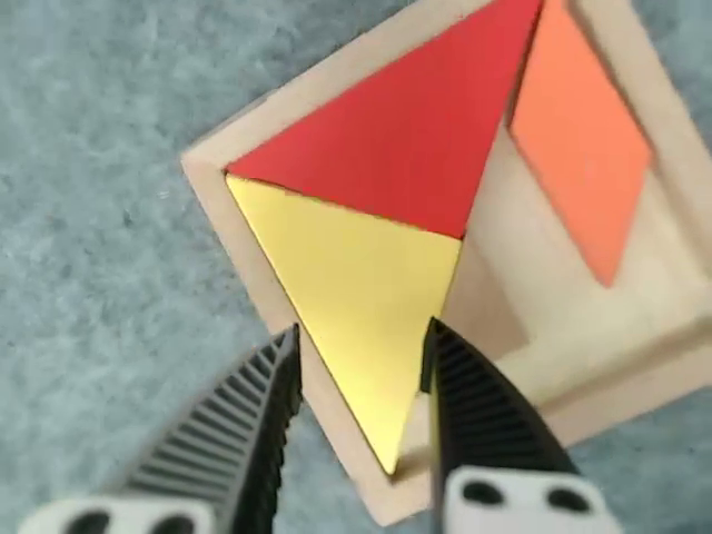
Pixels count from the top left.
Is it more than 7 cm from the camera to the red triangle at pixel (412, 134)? Yep
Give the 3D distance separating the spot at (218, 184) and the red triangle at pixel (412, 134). approx 6 cm
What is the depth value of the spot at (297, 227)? The spot at (297, 227) sits about 15 cm away.
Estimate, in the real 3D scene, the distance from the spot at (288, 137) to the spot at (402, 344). Straight line: 7 cm.
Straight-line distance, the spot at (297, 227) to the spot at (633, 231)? roughly 9 cm
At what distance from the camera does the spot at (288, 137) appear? 14 cm from the camera.
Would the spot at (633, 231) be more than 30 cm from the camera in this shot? Nope
